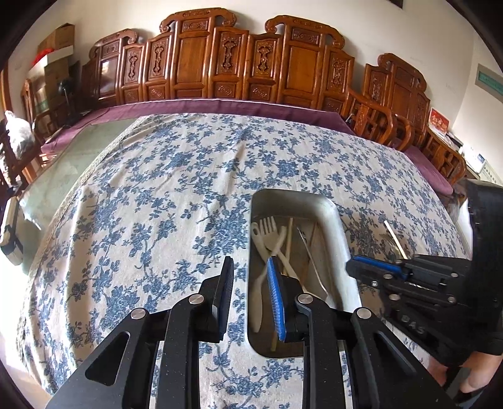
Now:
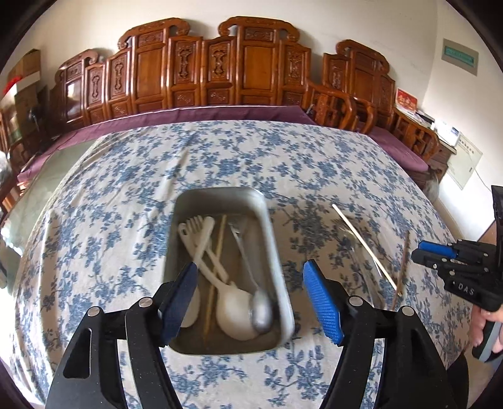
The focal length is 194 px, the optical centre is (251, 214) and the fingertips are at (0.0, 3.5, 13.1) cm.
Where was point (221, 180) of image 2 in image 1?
[281, 181]
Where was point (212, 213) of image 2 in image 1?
[279, 215]
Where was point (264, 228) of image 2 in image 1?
[332, 237]
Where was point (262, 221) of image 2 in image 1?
[329, 230]
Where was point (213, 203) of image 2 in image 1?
[282, 204]
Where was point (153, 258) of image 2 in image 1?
[217, 255]
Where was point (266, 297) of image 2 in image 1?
[334, 304]
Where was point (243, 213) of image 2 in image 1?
[308, 218]
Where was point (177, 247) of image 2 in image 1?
[250, 246]
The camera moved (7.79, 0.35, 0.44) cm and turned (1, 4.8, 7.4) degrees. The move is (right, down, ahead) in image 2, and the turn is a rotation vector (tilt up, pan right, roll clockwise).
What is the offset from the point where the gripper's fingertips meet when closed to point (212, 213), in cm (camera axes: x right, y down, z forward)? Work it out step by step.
Same point in image 1: (279, 215)
Lens distortion: small
Without the rotation = (279, 215) rotated by (-1, -4.8, -7.4) degrees = (263, 216)
Parallax in x = 263 − 212 = 51 px
Pixels from centre = 263 − 251 = 12 px
Depth = (focal length × move right − pixels from centre × move ahead) / parallax = (194 × 7.79 − 12 × 0.44) / 51 = (1511.26 − 5.28) / 51 = 1505.98 / 51 = 29.5 cm
Right of the camera = (x − centre x) × depth / focal length = (212 − 251) × 29.5 / 194 = -5.9 cm
Down from the camera = (y − centre y) × depth / focal length = (213 − 214) × 29.5 / 194 = -0.2 cm
From the fingertips = (right, down, depth) − fingertips = (-5.9, -0.2, 29.5) − (0.0, 3.5, 13.1) = (-5.9, -3.7, 16.4) cm
Between the fingers? no
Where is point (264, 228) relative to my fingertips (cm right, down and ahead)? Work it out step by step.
Same point in image 1: (332, 237)
Lens distortion: too large to triangulate
Depth ≈ 27.9 cm
Right of the camera = (x − centre x) × depth / focal length = (264 − 251) × 27.9 / 194 = 1.9 cm
Down from the camera = (y − centre y) × depth / focal length = (228 − 214) × 27.9 / 194 = 2.0 cm
From the fingertips = (right, down, depth) − fingertips = (1.9, 2.0, 27.9) − (0.0, 3.5, 13.1) = (1.9, -1.5, 14.8) cm
Between the fingers? no
